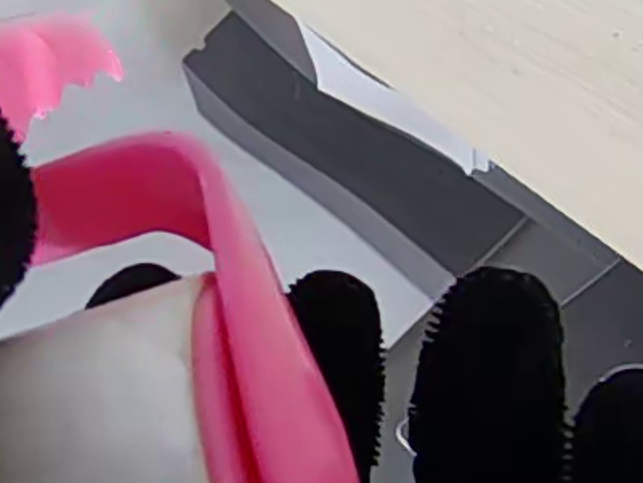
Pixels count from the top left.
additional distance the surface at x=266, y=169 beyond the surface at x=634, y=323 - 0.172 meters
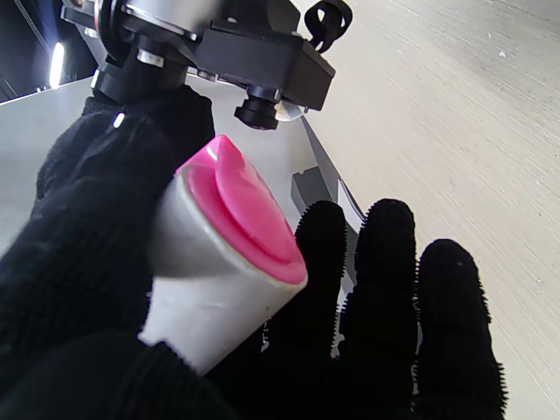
additional distance the surface at x=402, y=156 beyond the surface at x=387, y=375 - 0.315 meters
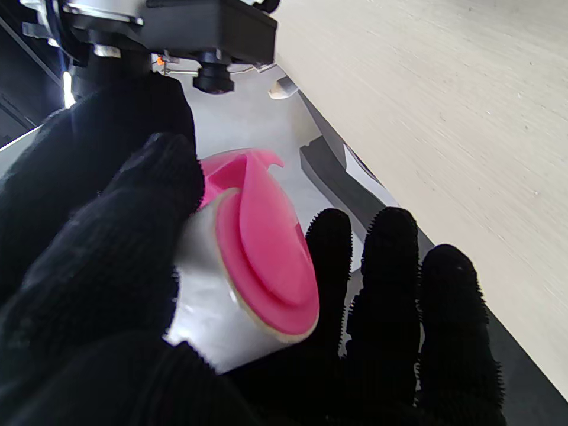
additional distance the surface at x=532, y=130 beyond the surface at x=185, y=129 - 0.048 meters
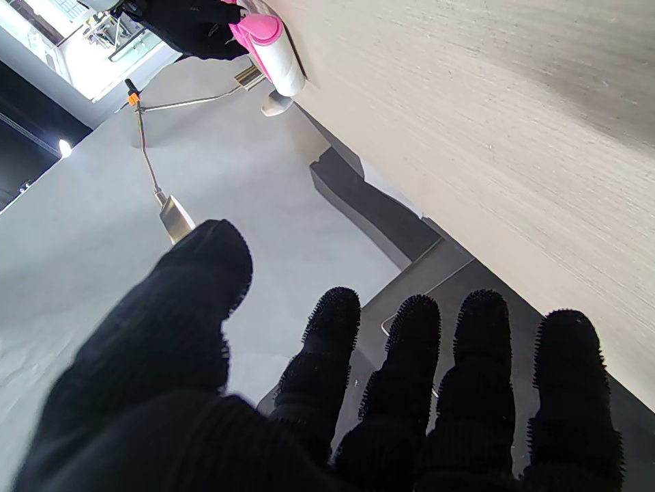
additional distance the surface at x=19, y=22 beyond the surface at x=471, y=275 - 4.191 meters
